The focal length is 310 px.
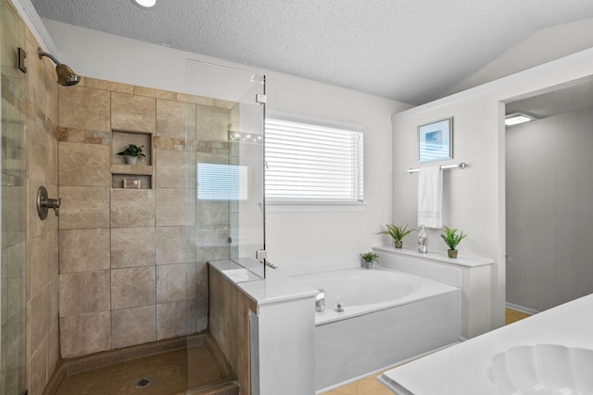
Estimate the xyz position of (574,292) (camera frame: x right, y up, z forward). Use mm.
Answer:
(2707, -929, 2983)

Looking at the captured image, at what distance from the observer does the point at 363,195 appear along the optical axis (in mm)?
3357

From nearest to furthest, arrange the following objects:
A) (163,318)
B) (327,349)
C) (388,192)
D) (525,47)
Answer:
(327,349)
(163,318)
(525,47)
(388,192)

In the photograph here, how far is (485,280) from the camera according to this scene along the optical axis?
8.58 feet

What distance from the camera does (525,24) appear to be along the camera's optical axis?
2.57m

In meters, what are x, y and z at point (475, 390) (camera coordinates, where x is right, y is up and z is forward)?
(0.40, -0.43, 0.68)

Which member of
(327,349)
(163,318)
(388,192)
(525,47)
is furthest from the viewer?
(388,192)

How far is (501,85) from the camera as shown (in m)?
2.61

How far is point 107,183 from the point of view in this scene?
2.18 metres

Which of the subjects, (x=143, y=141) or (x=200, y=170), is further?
(x=143, y=141)

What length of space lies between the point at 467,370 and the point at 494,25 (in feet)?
9.36

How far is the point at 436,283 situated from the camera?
105 inches

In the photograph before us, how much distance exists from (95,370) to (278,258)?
5.11ft

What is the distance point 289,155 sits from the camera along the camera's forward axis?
9.58ft

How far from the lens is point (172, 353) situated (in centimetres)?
230

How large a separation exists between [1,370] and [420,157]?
343 cm

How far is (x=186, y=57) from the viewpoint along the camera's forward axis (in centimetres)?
252

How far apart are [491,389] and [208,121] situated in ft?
5.88

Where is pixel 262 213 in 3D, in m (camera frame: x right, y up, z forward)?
(-0.21, -0.10, 1.93)

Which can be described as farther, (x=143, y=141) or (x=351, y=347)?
(x=143, y=141)

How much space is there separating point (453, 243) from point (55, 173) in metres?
3.17

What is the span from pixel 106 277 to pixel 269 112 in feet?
6.08
